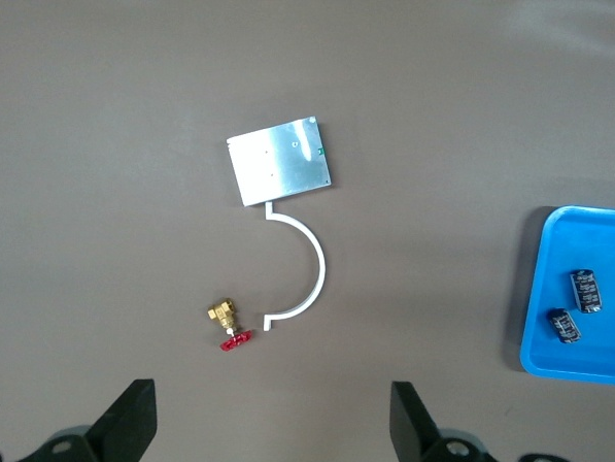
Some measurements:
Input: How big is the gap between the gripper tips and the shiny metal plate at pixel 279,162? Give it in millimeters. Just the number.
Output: 445
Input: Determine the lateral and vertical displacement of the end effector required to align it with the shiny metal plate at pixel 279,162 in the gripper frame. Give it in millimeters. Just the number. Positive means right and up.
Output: (-16, 153)
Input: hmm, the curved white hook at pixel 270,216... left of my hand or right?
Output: left
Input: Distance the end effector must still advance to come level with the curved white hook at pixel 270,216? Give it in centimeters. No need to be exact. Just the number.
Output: 44
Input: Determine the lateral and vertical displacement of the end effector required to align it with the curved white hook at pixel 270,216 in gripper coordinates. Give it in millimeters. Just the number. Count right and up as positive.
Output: (-31, 77)
